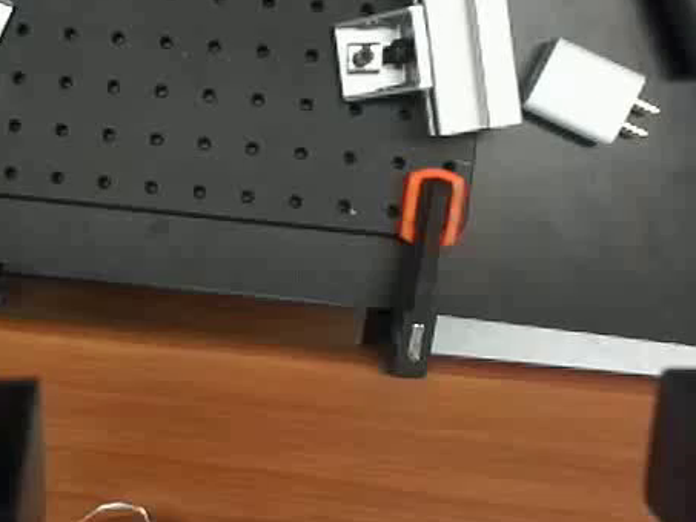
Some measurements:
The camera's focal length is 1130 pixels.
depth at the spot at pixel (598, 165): 24 inches
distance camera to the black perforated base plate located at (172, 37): 23 inches
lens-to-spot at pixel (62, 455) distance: 23 inches
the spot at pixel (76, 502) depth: 23 inches
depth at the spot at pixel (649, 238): 24 inches
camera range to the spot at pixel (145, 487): 23 inches
